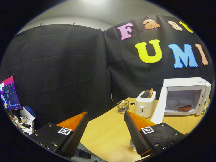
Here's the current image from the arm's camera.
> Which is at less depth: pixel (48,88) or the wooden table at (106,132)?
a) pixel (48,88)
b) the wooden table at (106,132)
b
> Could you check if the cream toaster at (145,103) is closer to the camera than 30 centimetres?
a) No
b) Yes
a
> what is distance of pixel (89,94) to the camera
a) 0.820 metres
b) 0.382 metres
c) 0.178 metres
a
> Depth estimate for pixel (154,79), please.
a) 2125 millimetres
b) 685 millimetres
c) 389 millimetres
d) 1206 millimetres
b
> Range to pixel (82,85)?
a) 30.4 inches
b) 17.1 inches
a
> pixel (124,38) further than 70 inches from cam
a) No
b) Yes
a
